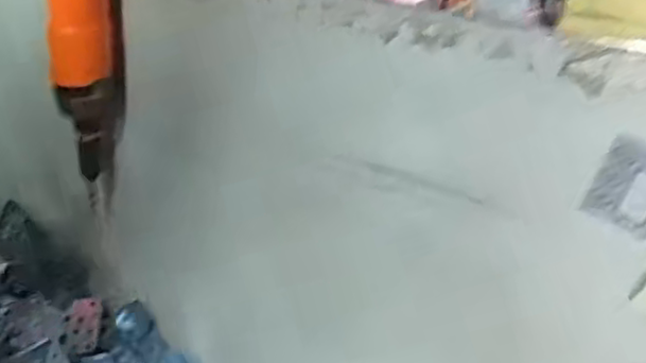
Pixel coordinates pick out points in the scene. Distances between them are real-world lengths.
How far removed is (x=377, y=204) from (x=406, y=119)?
2.02 inches

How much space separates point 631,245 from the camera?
0.345 meters

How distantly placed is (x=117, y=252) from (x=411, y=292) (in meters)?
0.232

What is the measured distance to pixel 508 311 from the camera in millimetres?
394

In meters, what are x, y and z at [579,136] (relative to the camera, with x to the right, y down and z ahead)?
(0.108, -0.019, 0.343)

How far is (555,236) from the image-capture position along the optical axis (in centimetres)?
36.7

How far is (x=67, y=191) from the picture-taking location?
0.566 meters

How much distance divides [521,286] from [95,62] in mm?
282

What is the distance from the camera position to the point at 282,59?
410 mm

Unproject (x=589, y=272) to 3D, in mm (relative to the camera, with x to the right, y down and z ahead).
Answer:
(118, 41, 363)

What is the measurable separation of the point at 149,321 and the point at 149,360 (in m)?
0.030

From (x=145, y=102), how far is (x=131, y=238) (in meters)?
0.107

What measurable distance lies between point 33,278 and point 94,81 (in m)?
0.202

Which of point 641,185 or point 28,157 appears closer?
point 641,185

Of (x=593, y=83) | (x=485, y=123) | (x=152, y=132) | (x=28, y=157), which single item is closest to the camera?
(x=593, y=83)

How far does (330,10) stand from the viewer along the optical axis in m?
0.393

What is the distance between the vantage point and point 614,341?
1.201ft

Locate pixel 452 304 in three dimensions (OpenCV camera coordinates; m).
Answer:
(0.066, 0.065, 0.408)

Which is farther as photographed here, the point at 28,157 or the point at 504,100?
the point at 28,157

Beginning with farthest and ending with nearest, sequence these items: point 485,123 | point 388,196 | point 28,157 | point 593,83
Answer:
point 28,157 > point 388,196 > point 485,123 > point 593,83

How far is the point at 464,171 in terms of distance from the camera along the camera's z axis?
1.252 feet

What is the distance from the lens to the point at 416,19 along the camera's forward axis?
36.6cm

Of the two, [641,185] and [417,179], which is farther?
[417,179]
